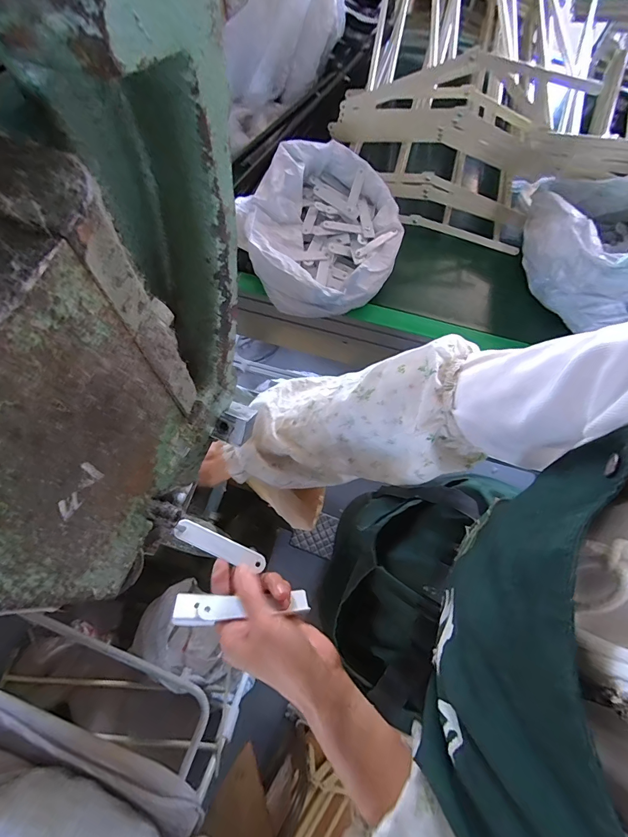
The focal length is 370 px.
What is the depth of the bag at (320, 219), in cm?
66.5
